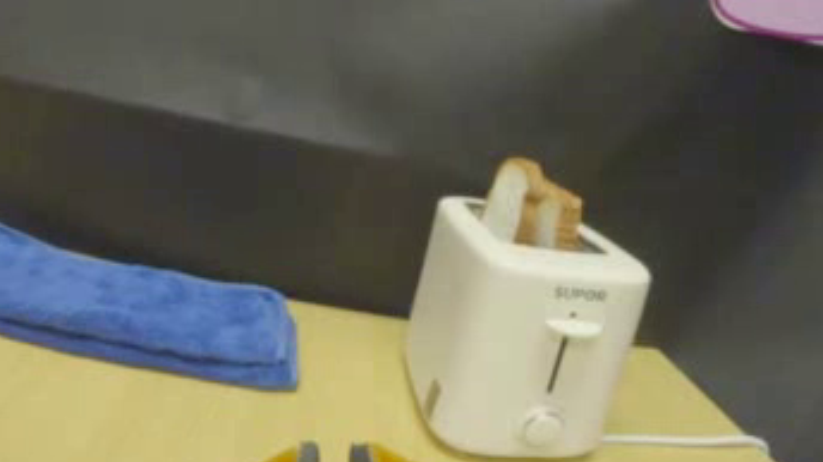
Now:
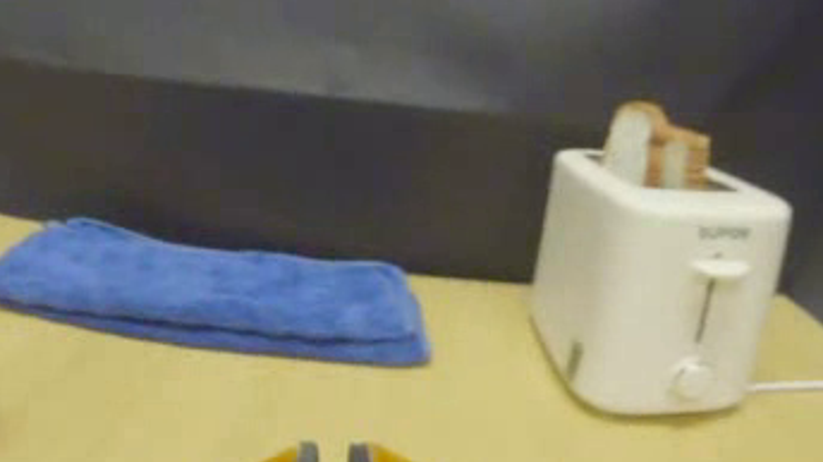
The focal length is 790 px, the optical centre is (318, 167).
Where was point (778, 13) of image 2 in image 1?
[673, 79]
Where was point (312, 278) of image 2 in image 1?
[195, 297]
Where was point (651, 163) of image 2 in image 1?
[525, 219]
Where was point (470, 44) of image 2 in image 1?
[366, 83]
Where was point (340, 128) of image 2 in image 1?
[234, 153]
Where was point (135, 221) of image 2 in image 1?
[31, 226]
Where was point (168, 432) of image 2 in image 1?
[33, 434]
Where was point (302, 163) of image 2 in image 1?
[194, 184]
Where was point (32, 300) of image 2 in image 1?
out of view
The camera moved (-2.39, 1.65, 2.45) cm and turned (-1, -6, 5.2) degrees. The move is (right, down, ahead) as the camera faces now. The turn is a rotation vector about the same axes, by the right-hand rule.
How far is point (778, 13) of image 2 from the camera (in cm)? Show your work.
Match in image 1: (673, 79)
Lens distortion: too large to triangulate
Depth by eye ≈ 56.6 cm
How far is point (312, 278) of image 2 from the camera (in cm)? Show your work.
Match in image 1: (195, 297)
Lens distortion: too large to triangulate
Depth by eye ≈ 66.8 cm
